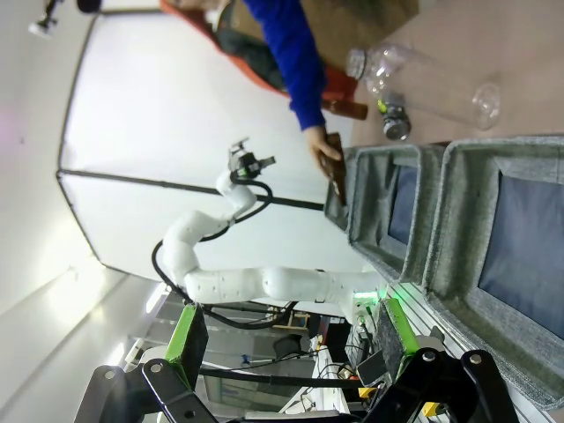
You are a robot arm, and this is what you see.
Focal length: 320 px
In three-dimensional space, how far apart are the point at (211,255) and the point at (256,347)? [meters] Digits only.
2.5

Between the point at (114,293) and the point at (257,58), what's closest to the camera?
point at (257,58)

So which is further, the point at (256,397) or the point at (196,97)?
point at (256,397)

